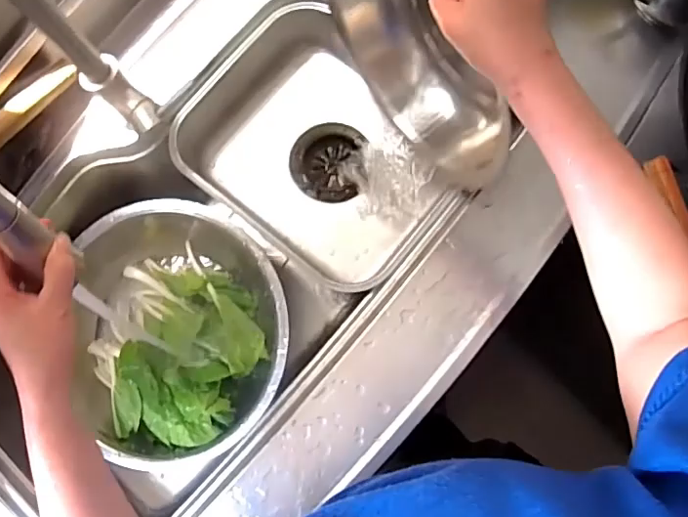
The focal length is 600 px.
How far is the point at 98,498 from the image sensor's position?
14.61 inches

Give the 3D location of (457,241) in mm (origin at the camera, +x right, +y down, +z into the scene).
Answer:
(121, -20, 630)

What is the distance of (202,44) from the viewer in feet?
2.26

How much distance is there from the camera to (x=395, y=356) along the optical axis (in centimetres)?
59.8

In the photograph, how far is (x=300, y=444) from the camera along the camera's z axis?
22.83 inches

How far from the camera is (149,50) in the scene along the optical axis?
67.7 cm

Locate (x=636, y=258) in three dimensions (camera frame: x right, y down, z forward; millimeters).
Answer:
(196, -5, 365)

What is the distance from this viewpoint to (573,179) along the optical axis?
0.39 m

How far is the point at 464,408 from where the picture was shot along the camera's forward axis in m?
1.18

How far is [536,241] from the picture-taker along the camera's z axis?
0.63 m

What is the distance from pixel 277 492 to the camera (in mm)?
571

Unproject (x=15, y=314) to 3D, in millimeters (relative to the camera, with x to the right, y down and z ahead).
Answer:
(-230, 36, 376)
